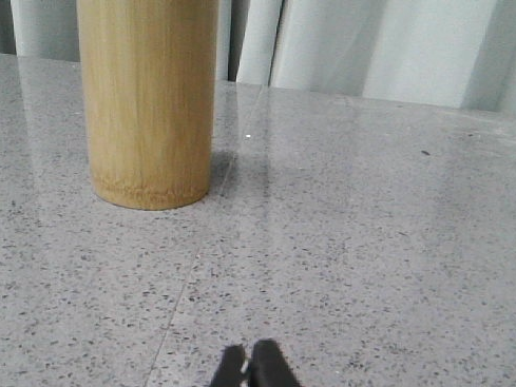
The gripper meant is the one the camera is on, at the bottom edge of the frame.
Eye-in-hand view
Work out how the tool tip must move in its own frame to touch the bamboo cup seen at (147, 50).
Shift 58 millimetres left, 68 millimetres up and 198 millimetres forward.
